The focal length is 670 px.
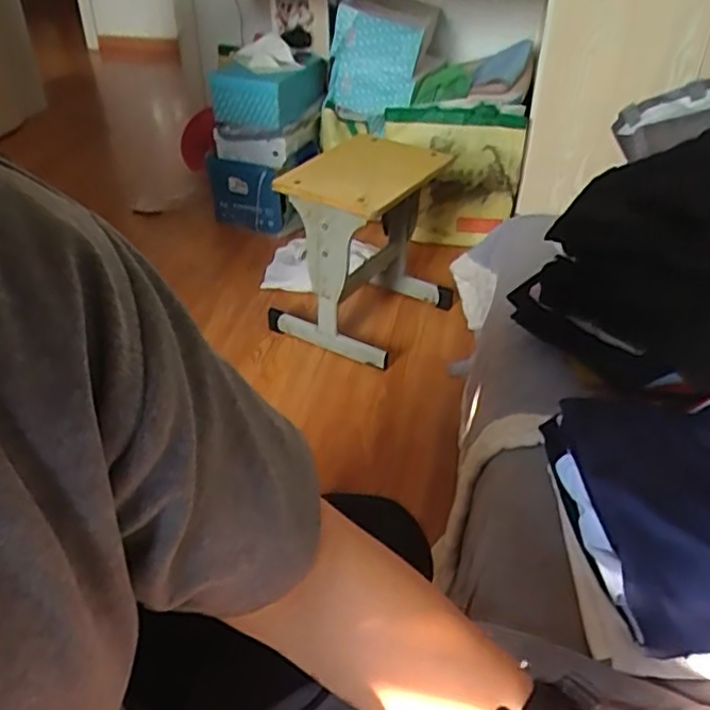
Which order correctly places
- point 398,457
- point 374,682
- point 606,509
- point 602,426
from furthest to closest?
point 398,457
point 602,426
point 606,509
point 374,682

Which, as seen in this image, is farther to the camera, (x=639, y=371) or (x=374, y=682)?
(x=639, y=371)

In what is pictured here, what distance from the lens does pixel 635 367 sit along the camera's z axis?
704 mm

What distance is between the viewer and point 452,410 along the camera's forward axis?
1360 mm

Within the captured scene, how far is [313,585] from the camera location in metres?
0.353

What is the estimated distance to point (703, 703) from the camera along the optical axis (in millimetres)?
501

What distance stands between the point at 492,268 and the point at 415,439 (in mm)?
384

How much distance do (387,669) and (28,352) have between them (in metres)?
0.248

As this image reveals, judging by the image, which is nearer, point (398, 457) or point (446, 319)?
point (398, 457)

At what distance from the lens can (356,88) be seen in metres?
2.018

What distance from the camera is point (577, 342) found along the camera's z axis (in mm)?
752

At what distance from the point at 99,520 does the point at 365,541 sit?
18.1 cm

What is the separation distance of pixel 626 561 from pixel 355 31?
175.1cm

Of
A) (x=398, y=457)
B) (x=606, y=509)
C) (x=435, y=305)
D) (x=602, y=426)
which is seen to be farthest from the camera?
(x=435, y=305)

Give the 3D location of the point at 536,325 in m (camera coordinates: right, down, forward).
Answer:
(0.220, -0.036, 0.820)

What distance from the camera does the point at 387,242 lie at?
5.477 feet

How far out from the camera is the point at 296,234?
1858 mm

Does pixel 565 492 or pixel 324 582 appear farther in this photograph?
pixel 565 492

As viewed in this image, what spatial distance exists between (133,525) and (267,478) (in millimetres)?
74

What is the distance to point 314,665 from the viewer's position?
36.2 cm

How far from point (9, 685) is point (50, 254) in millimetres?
135

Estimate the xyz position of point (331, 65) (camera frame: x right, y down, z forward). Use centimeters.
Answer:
(-7.4, -89.3, 207.8)

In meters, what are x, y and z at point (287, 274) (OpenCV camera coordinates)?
(-0.175, -0.208, 1.749)
